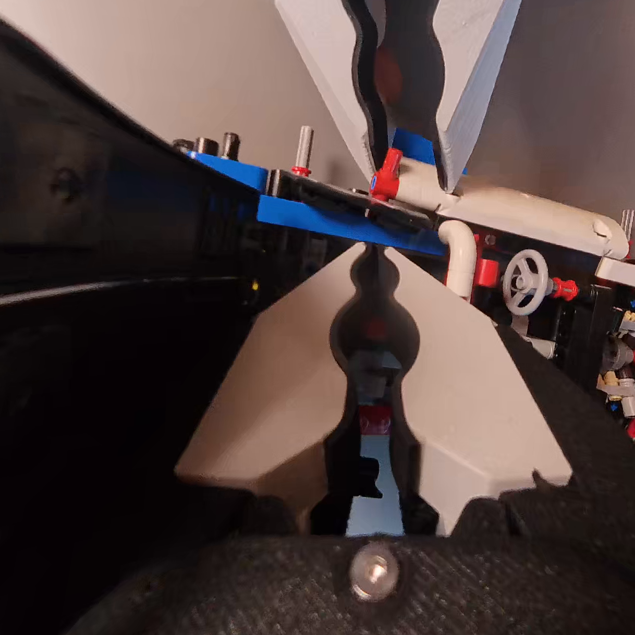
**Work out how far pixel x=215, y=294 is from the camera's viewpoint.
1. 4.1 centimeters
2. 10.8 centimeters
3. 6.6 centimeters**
2.

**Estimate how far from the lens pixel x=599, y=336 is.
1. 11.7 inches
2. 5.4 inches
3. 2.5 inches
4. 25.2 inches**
2.

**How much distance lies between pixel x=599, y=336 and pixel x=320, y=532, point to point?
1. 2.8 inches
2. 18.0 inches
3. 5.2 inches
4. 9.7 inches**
3.

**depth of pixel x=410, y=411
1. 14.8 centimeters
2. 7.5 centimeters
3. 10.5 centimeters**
2.

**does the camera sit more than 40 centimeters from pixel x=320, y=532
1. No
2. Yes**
1.

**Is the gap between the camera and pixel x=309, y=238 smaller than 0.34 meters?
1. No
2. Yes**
2.

